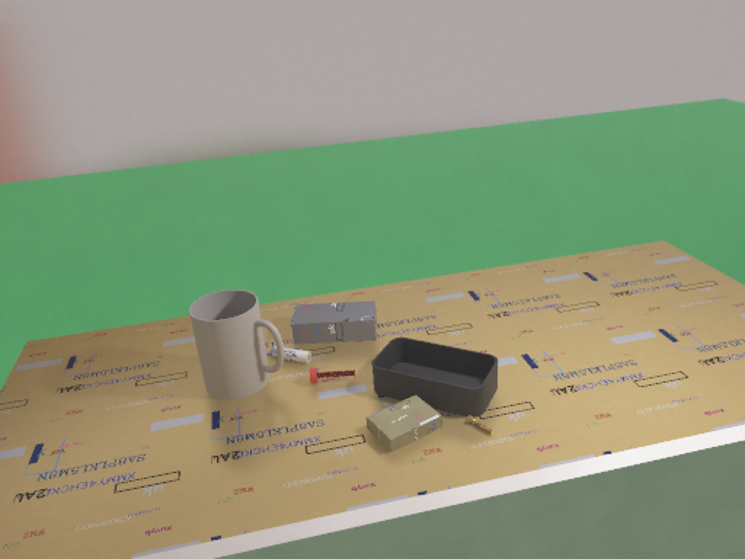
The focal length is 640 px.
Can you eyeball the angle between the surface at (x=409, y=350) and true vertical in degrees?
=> 0
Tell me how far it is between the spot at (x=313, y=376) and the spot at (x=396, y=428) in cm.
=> 18.0
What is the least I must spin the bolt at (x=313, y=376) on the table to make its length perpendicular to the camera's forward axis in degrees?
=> 1
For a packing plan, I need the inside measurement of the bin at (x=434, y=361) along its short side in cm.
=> 8.5
